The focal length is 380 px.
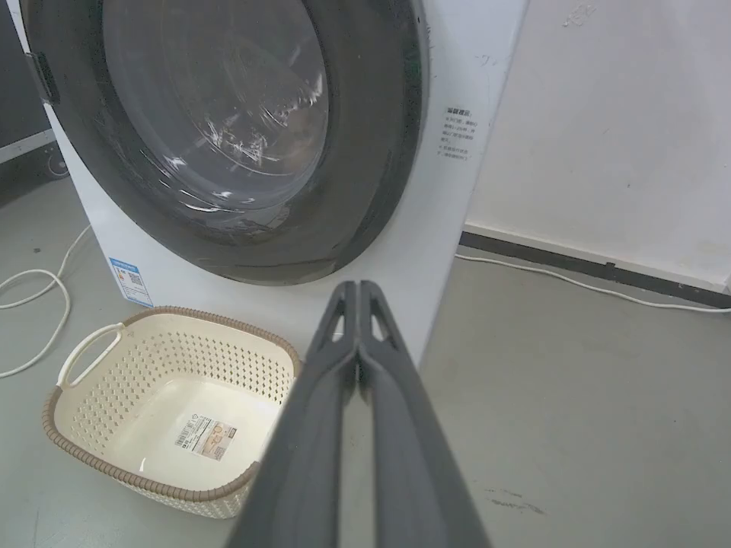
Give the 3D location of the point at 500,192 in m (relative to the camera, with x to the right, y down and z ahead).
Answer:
(0.330, -0.201, 0.924)

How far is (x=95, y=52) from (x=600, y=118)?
880mm

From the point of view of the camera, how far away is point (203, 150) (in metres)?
0.509

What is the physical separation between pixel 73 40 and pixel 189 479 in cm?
59.0

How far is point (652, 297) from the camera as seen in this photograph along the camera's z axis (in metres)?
0.931

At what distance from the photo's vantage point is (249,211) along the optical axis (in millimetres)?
466

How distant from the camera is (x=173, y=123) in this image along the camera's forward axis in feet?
1.617

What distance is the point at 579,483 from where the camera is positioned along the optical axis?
0.581 metres

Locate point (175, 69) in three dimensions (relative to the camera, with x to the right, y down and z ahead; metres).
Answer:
(-0.237, -0.255, 0.444)

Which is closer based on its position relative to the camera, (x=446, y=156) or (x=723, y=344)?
(x=446, y=156)

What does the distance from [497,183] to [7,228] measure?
4.311ft

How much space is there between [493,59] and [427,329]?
33.0 cm

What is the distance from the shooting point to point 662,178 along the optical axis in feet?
2.619

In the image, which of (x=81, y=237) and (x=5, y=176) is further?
(x=5, y=176)

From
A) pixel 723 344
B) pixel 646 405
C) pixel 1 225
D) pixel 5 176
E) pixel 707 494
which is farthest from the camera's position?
pixel 5 176

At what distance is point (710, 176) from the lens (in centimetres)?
77.2

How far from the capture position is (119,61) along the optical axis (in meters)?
0.433

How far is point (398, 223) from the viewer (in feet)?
1.408

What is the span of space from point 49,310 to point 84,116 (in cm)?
51.0

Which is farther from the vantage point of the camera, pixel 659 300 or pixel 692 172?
pixel 659 300

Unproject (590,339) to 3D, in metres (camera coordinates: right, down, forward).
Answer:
(0.487, 0.141, 0.821)

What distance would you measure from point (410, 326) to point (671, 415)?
0.556 m

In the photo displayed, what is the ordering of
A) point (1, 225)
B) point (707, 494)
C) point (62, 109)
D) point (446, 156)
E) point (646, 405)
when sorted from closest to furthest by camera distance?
point (446, 156) < point (62, 109) < point (707, 494) < point (646, 405) < point (1, 225)
